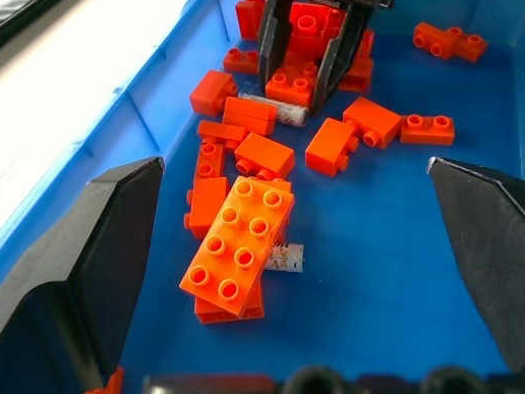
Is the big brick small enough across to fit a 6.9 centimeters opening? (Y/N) Y.
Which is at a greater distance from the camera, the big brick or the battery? The battery.
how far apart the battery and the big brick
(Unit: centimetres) 10.0 centimeters.
